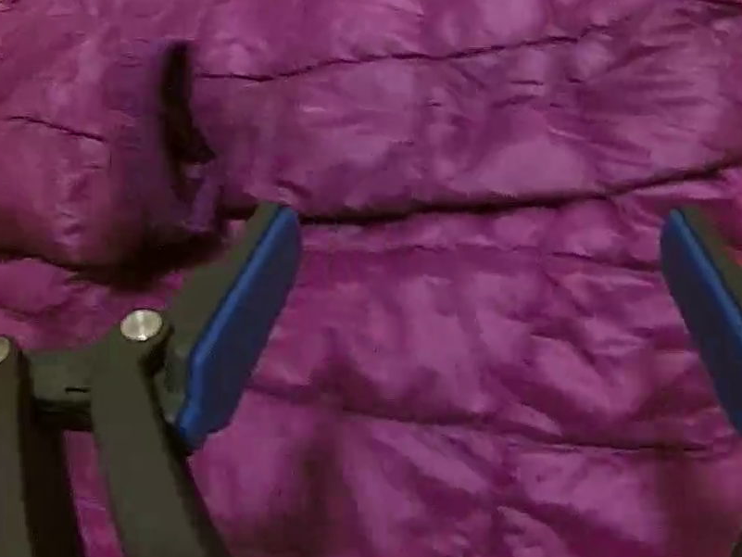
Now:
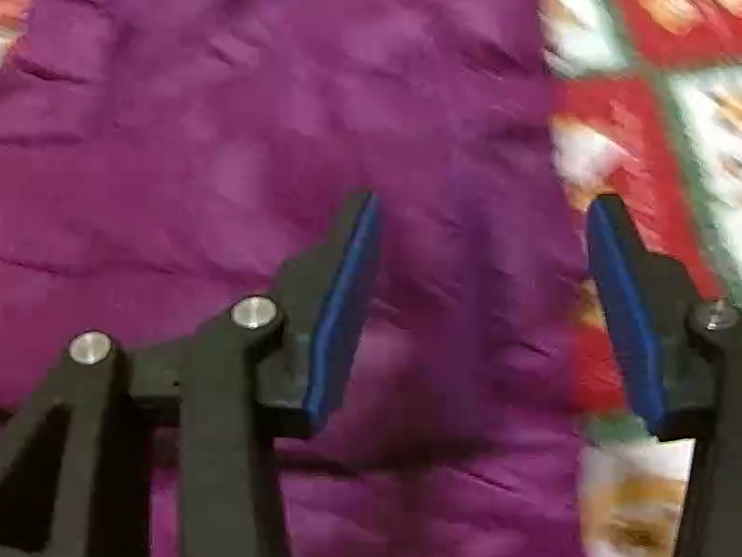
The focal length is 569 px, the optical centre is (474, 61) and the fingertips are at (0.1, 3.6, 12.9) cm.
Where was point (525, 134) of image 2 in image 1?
[727, 6]
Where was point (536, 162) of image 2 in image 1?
[736, 30]
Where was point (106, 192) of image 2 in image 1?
[301, 11]
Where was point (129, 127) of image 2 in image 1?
out of view
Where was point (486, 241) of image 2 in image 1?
[686, 87]
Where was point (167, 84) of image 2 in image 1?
out of view
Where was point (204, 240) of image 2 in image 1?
[404, 58]
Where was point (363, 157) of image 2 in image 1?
[577, 5]
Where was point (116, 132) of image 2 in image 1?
out of view
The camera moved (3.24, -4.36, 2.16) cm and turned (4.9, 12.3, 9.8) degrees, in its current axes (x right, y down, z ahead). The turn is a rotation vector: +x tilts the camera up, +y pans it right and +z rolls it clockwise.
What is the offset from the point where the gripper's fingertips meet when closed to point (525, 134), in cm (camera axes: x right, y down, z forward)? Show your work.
Match in image 1: (727, 6)
Lens distortion: too large to triangulate
Estimated depth ≈ 21.0 cm
Right of the camera = (x - centre x) × depth / focal length = (525 - 474) × 21.0 / 569 = 1.9 cm
Down from the camera = (y - centre y) × depth / focal length = (134 - 61) × 21.0 / 569 = 2.7 cm
From the fingertips = (right, down, depth) - fingertips = (1.9, 2.7, 21.0) - (0.1, 3.6, 12.9) = (1.8, -0.9, 8.1) cm
Would closing now pinch that exact spot? no
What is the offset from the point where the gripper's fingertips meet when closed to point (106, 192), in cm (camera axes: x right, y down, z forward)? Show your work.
Match in image 1: (301, 11)
Lens distortion: too large to triangulate
Estimated depth ≈ 21.4 cm
Right of the camera ≈ -16.7 cm
Down from the camera ≈ 5.9 cm
From the fingertips = (right, down, depth) - fingertips = (-16.7, 5.9, 21.4) - (0.1, 3.6, 12.9) = (-16.8, 2.3, 8.5) cm
Would closing now pinch that exact spot? no
